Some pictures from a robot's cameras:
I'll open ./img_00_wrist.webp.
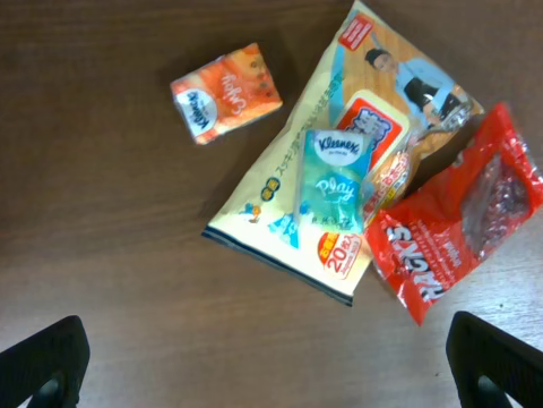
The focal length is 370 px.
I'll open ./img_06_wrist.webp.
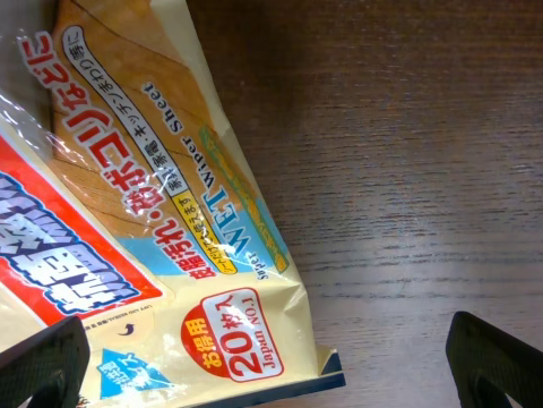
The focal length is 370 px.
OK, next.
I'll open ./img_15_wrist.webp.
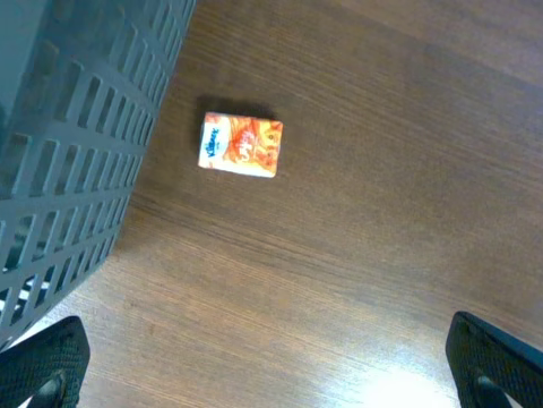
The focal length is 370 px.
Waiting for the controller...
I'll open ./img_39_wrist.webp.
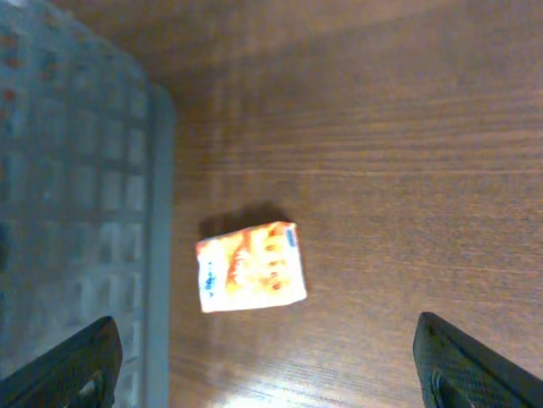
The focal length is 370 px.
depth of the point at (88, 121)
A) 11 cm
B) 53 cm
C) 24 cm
C
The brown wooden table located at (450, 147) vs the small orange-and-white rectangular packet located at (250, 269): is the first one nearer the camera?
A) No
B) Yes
B
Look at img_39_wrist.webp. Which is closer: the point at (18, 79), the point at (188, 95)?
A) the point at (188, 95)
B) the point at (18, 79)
B
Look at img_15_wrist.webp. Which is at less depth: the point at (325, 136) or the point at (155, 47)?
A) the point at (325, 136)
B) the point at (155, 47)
B
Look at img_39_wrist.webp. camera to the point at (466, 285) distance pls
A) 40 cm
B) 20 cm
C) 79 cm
B
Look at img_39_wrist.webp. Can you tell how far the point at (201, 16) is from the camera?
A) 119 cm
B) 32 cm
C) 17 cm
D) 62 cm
B
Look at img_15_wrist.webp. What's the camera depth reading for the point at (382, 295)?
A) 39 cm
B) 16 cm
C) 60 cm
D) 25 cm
A
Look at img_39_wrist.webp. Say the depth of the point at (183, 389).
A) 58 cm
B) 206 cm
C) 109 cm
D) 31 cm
D
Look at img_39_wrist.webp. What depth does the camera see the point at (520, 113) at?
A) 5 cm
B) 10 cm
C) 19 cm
C
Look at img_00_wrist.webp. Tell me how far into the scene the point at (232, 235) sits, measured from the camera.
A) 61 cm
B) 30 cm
B
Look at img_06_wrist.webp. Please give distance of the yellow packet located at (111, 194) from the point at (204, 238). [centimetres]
3 cm
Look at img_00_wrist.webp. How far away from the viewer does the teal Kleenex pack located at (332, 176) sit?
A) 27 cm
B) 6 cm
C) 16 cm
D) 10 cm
A
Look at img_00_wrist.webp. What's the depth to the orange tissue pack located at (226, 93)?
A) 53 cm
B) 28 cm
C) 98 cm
B
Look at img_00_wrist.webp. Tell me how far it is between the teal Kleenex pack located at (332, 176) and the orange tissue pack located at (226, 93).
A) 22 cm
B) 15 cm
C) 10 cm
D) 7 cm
C
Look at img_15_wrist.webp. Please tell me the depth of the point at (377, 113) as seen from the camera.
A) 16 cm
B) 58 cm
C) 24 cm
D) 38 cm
D
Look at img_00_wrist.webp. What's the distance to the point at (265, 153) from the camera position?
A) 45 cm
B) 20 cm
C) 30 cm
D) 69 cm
C
